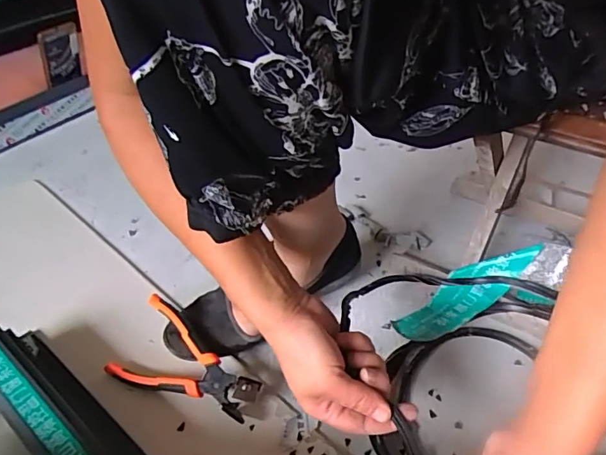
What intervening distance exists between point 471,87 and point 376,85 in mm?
104

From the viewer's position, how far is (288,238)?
47.9 centimetres

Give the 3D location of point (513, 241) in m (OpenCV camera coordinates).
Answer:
(0.306, 0.020, 0.695)

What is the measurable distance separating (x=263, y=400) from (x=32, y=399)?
0.215m

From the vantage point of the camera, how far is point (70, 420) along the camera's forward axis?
0.439m

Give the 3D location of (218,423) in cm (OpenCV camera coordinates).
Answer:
(-8.7, 20.1, 50.1)

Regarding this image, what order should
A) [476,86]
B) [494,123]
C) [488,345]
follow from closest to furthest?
[476,86] < [494,123] < [488,345]

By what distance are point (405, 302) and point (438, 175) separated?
0.287m

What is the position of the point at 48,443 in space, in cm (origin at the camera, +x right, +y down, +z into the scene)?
(-21.3, 18.1, 41.7)

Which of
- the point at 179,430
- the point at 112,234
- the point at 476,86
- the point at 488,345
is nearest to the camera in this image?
the point at 476,86

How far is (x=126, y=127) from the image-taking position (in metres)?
0.388

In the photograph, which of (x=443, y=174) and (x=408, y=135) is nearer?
(x=408, y=135)

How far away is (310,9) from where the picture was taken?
0.224 metres

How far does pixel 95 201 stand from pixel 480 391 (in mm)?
626

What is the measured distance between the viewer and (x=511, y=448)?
0.311 m

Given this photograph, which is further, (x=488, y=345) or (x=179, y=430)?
(x=488, y=345)

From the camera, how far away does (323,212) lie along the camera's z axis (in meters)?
0.486

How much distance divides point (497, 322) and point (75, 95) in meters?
0.878

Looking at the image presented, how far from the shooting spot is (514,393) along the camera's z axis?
1.691 feet

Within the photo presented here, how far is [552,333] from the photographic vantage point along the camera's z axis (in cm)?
31.0

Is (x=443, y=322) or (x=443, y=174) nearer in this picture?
(x=443, y=322)

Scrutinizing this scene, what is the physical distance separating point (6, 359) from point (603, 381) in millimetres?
504

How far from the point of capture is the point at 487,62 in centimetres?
35.5
